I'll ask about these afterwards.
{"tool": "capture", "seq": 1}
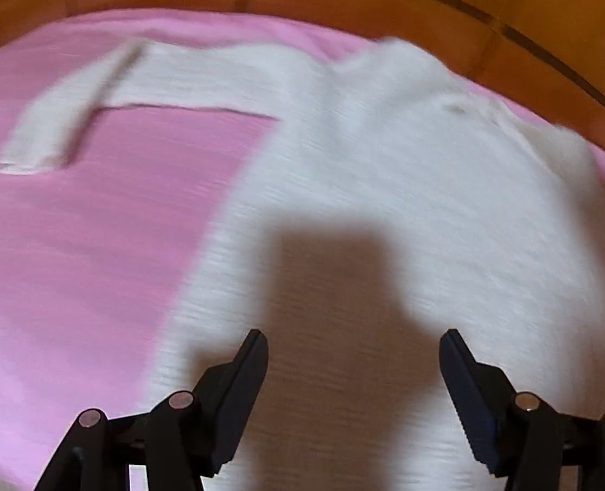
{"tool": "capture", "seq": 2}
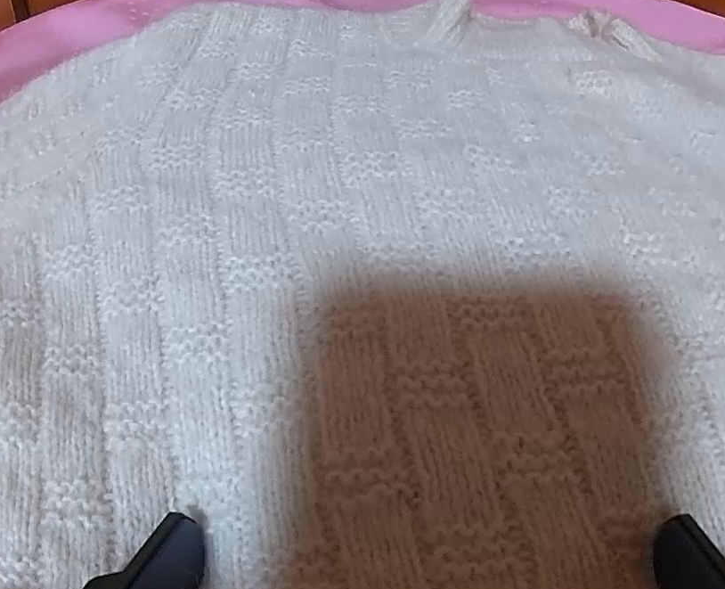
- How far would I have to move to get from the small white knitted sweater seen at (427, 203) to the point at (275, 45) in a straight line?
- 11.6 centimeters
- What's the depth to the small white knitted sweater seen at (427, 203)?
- 15.2 centimeters
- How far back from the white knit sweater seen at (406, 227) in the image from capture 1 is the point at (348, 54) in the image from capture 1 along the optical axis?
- 16.1 centimeters
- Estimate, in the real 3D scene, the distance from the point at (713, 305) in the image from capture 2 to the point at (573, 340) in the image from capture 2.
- 4.6 centimeters
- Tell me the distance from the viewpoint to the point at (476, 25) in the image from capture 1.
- 38.9 centimeters
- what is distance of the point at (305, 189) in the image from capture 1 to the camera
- 24.7 centimeters
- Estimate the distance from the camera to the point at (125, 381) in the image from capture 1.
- 15.5 centimeters
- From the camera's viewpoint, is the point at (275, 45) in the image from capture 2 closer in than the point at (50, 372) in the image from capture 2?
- No
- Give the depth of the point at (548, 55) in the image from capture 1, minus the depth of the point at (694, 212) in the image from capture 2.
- 22.7 centimeters
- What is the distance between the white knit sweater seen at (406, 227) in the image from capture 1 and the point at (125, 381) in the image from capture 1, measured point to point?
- 22.0 centimeters
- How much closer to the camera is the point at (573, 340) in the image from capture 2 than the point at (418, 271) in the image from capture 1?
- 10.5 centimeters
